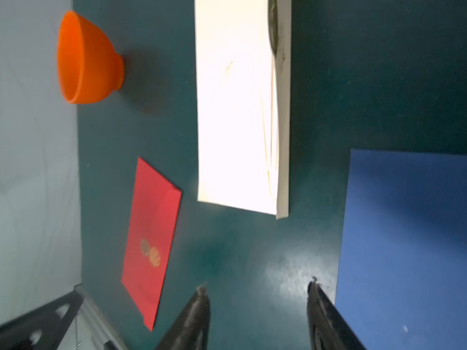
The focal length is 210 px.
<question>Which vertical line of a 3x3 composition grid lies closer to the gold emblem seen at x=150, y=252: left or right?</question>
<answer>left</answer>
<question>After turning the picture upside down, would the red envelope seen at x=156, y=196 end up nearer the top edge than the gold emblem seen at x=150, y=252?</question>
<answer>no</answer>
